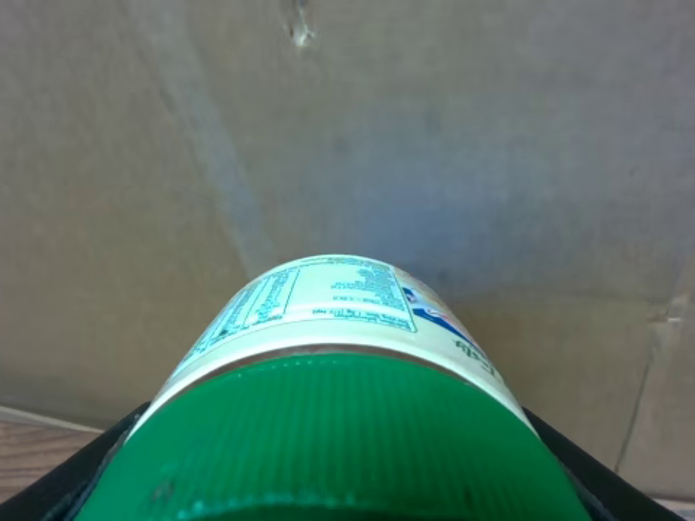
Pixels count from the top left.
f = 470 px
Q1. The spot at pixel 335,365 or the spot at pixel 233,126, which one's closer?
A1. spot at pixel 335,365

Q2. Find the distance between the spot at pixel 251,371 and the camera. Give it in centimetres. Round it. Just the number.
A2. 7

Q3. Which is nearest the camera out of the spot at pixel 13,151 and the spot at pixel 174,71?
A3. spot at pixel 174,71

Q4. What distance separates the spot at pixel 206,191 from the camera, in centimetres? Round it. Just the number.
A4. 16

